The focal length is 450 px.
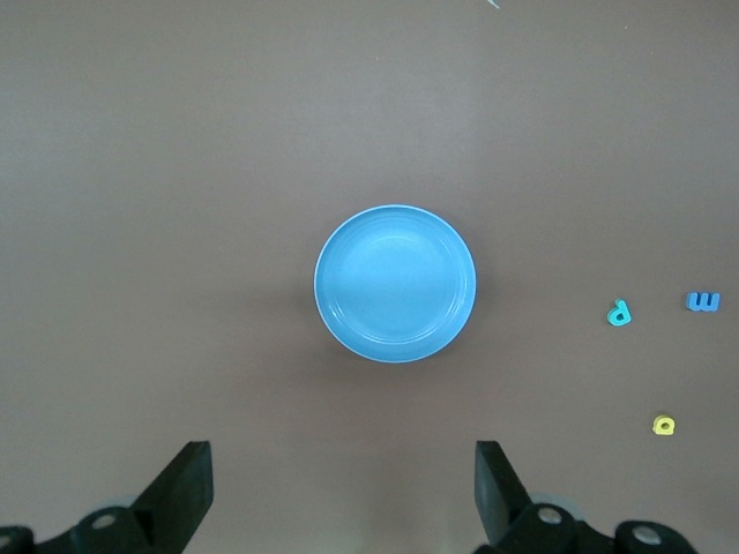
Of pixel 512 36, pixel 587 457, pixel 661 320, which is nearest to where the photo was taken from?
pixel 512 36

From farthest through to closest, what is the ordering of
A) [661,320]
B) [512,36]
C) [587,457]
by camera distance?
[587,457]
[661,320]
[512,36]

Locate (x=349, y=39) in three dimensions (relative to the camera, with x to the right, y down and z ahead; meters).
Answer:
(-0.027, -0.280, 0.513)

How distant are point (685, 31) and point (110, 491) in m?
0.943

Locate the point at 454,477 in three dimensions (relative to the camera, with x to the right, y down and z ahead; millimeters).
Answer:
(113, 271, 619)

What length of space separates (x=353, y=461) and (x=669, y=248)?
0.494 metres

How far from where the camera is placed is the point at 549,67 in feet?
1.690

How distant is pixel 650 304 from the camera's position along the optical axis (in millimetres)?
568

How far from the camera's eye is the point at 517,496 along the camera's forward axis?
11.4 cm

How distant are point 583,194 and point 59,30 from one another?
649 mm

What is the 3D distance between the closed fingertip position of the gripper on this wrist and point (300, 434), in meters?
0.477

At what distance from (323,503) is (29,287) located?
0.489 m

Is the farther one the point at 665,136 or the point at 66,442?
the point at 66,442

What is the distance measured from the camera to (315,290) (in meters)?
0.543

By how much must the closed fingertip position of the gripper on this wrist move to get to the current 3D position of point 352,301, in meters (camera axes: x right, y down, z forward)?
(-0.015, -0.037, 0.398)

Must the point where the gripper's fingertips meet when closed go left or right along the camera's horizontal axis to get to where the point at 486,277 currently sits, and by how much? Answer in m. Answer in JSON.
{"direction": "right", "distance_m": 0.154}

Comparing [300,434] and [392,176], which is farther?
[300,434]

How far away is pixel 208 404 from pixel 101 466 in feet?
0.616

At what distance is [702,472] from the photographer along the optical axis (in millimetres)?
612

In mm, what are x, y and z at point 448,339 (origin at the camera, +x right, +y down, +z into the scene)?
(94, 72, 555)

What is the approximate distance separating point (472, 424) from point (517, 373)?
9.2 centimetres

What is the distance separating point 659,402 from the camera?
23.36 inches

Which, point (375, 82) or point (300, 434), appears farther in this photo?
point (300, 434)

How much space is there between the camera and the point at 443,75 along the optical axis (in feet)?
1.703

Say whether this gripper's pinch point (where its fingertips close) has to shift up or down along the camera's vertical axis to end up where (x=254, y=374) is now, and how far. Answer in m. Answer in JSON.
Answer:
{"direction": "down", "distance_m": 0.061}

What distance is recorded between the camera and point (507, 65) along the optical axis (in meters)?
0.516

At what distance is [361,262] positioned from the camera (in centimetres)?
55.5
